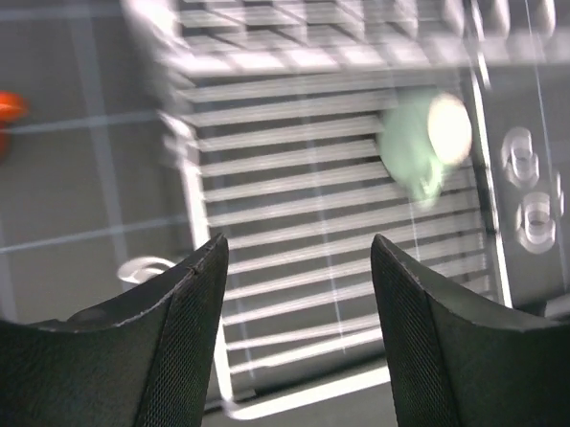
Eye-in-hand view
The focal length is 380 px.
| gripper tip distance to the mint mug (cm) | 24.6 |
